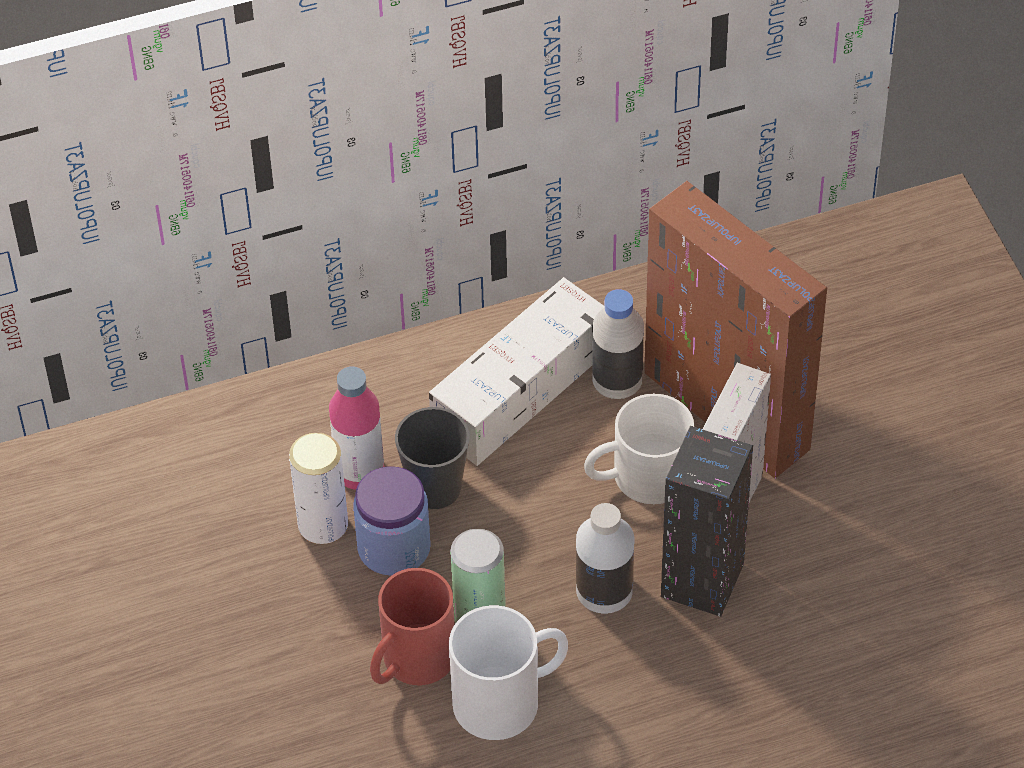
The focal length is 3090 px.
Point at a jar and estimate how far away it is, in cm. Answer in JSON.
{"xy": [391, 520], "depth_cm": 314.5}
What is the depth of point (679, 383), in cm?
332.9
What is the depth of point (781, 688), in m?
3.134
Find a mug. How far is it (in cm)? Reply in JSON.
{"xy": [644, 446], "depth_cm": 331.5}
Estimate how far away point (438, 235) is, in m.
3.674
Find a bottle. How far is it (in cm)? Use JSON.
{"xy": [618, 347], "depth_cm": 328.6}
